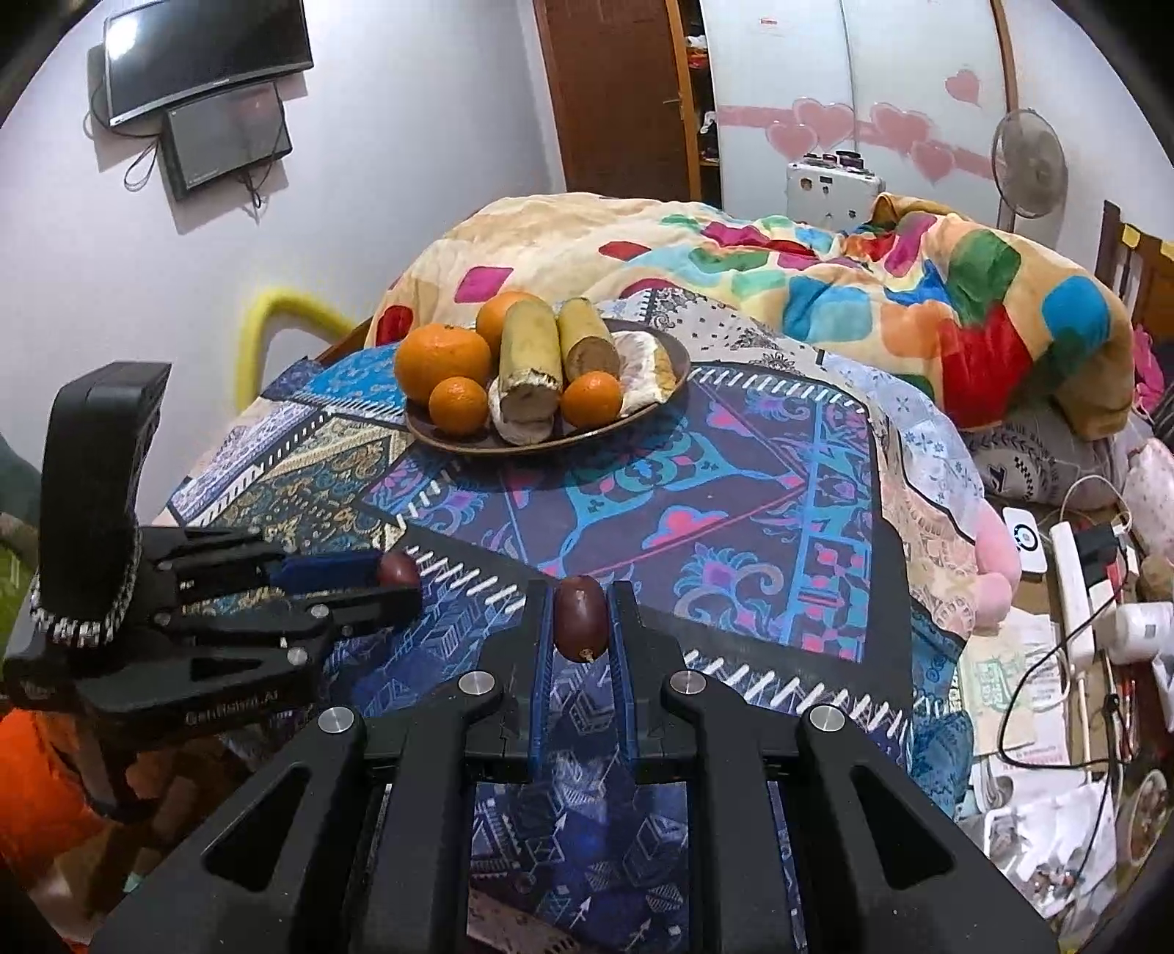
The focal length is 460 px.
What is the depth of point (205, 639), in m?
0.105
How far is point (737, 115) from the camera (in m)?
1.353
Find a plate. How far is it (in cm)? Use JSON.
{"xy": [499, 448], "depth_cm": 23.1}
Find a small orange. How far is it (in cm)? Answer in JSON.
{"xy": [593, 398], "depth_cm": 22.8}
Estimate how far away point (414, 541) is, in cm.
22.2
